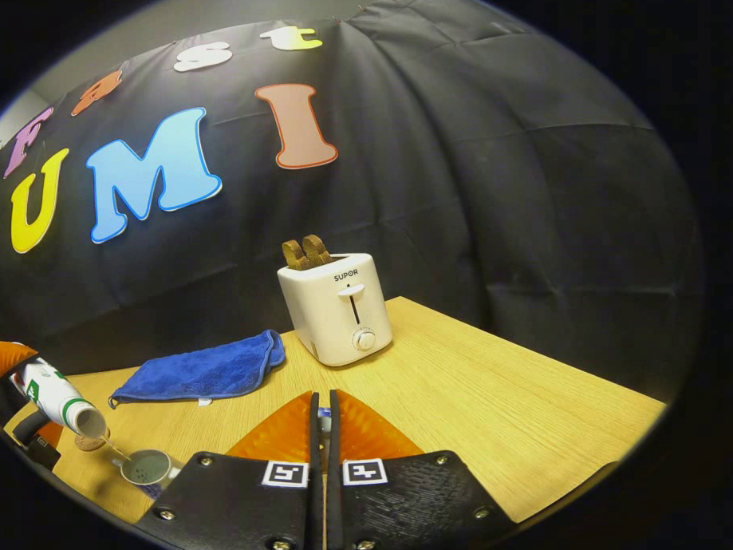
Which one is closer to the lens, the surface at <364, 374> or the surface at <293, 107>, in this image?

surface at <364, 374>

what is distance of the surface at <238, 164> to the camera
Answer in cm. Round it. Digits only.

49

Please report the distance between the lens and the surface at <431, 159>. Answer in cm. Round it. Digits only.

55

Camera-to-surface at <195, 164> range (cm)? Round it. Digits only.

44

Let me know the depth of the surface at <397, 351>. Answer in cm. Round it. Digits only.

37

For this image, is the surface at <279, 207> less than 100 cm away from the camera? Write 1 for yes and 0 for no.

1

